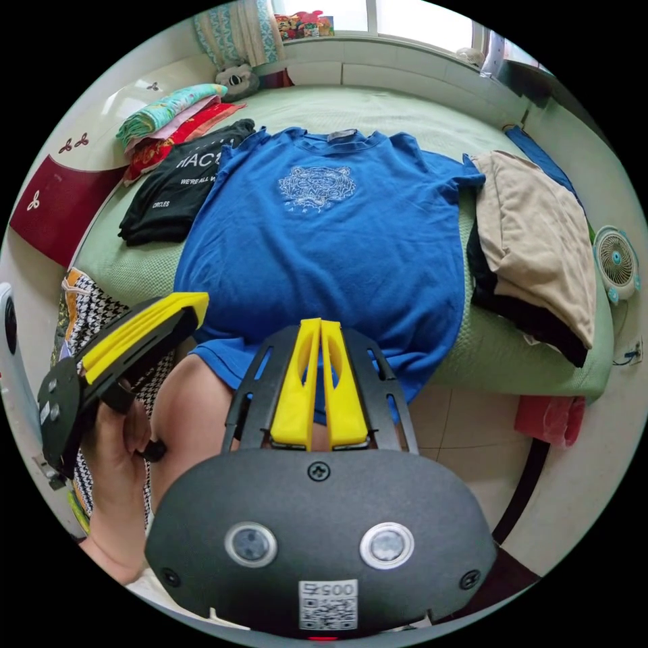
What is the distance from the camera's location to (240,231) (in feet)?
0.901

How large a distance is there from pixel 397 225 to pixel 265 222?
0.686 ft

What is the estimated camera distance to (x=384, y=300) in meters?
0.229

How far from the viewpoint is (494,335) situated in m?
0.205

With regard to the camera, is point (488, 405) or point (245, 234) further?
point (488, 405)

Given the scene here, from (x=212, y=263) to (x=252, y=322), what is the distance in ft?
0.419

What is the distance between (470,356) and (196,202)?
568 mm

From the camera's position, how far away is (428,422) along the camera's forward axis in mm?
645

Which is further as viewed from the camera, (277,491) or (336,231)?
(336,231)

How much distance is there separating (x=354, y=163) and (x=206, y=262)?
0.342 m

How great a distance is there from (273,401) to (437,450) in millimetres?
873

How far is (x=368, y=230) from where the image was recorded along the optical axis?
0.820 ft

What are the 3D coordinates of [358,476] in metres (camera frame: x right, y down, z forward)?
(0.009, 0.041, 0.043)

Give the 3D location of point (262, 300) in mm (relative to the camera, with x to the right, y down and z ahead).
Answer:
(-92, -40, 258)

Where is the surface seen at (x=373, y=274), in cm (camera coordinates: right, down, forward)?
(6.1, -7.1, 23.4)

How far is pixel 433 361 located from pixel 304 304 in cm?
18.5

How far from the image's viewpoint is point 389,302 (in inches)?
8.95

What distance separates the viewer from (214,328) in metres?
0.298

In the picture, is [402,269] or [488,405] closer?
[402,269]

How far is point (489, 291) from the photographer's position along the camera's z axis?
18.5cm

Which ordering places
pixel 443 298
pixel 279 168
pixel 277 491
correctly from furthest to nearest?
pixel 279 168 → pixel 443 298 → pixel 277 491

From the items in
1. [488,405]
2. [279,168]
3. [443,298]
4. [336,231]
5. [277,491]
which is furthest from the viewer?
[488,405]

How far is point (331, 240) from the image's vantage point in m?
0.251
